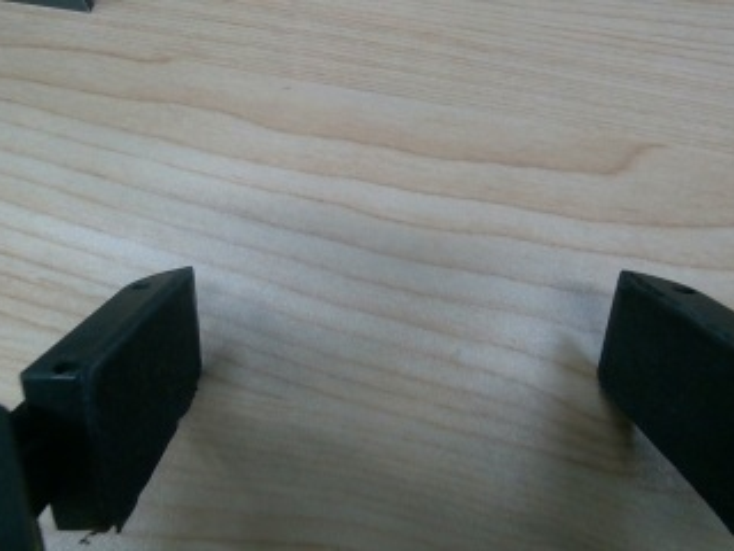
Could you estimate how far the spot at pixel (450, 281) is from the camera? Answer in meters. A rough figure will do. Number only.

0.11

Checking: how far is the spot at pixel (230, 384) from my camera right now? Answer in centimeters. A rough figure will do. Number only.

10

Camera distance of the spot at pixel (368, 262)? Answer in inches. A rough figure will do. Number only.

5

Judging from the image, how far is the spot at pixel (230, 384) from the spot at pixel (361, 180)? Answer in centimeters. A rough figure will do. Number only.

6

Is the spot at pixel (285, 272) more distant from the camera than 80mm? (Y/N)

Y

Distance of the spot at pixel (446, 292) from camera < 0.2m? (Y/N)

Y

